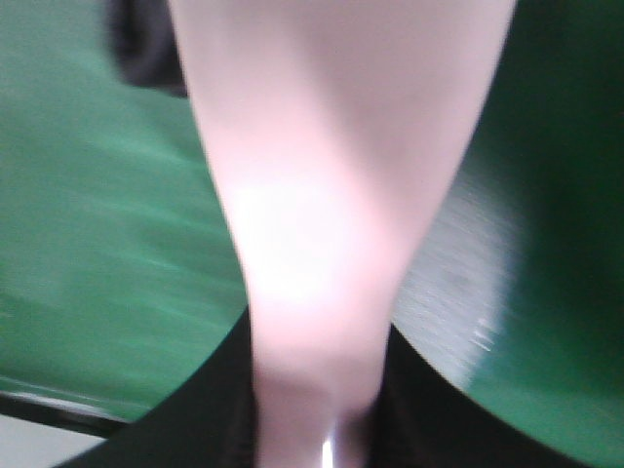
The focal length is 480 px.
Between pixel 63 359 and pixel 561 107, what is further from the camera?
pixel 63 359

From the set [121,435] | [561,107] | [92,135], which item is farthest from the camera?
[92,135]

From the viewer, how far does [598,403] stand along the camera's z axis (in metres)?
0.17

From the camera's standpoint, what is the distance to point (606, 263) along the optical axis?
0.13 metres

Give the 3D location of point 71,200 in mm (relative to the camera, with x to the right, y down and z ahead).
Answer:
(-71, -6, 144)

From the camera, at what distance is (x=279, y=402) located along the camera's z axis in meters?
0.09

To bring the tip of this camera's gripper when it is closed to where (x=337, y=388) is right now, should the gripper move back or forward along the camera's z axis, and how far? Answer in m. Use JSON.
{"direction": "back", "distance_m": 0.033}

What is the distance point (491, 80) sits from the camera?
111 millimetres

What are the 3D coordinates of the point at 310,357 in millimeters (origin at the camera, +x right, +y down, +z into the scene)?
(-1, 25, 87)

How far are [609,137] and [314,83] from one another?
7.9cm

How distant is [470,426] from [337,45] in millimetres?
58

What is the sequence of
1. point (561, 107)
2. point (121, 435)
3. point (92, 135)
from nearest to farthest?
point (121, 435) → point (561, 107) → point (92, 135)

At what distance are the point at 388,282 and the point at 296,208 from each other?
0.072 ft

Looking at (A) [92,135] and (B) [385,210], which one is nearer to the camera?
(B) [385,210]

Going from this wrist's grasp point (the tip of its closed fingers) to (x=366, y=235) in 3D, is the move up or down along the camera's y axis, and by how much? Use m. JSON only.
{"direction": "up", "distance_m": 0.027}

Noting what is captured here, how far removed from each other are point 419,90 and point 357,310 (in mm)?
40

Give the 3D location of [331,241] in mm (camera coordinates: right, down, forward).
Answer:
(3, 4, 82)

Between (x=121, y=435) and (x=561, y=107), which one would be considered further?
(x=561, y=107)

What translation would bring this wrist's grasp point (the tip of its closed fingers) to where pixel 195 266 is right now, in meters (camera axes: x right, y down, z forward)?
(-0.038, -0.015, 0.034)

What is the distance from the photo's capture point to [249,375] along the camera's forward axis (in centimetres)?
8.4

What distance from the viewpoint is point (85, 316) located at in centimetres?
17.2

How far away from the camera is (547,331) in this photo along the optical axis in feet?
0.49

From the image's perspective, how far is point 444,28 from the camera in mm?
75

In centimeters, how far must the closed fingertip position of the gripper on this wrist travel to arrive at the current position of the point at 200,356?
7.2

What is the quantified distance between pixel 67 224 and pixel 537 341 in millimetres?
150

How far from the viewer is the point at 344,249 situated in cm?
8.3

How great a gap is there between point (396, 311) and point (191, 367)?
7.9 cm
